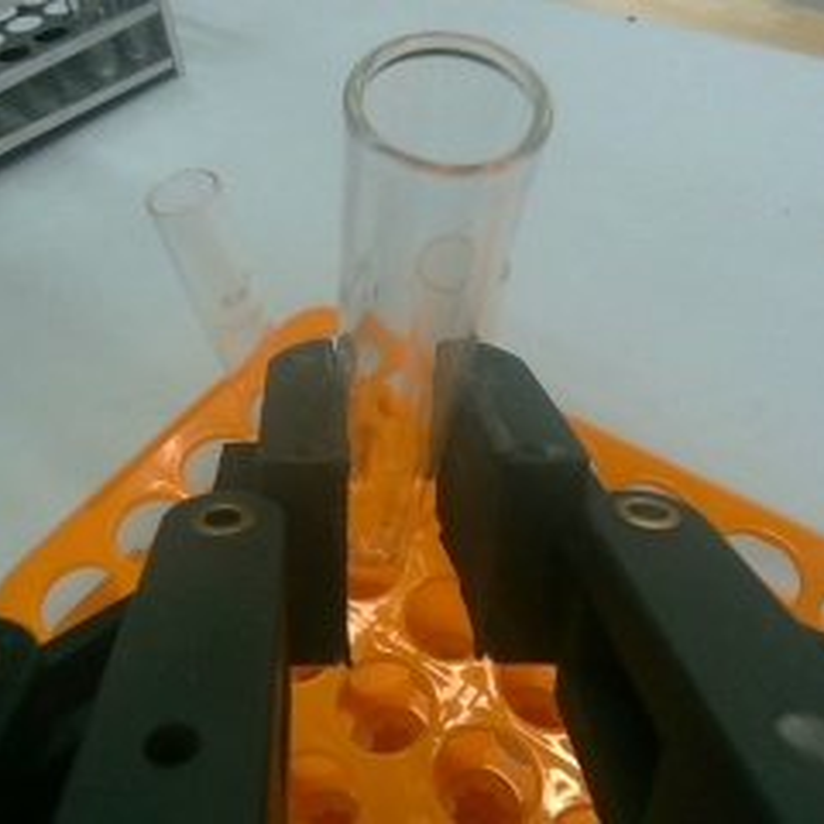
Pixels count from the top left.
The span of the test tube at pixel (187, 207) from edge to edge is 14 millimeters.
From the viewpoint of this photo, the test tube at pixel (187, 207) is 140 millimeters away.
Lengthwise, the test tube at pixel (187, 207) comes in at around 41 millimeters.
